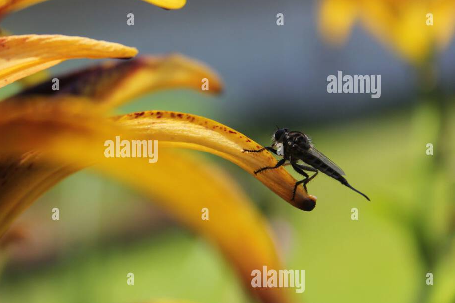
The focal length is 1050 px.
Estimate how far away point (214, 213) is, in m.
0.101
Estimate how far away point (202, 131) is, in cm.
11.4
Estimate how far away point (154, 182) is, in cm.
9.5
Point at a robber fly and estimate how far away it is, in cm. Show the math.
Location: (303, 154)
Edge pixels: (243, 150), (370, 200)
Span in the image = sqrt((370 - 243)^2 + (200 - 150)^2) = 136 px
Real span: about 1.9 cm
Distance from the camera = focal length * real span / span in the image = 1050 * 1.9 / 136 = 14.7 cm
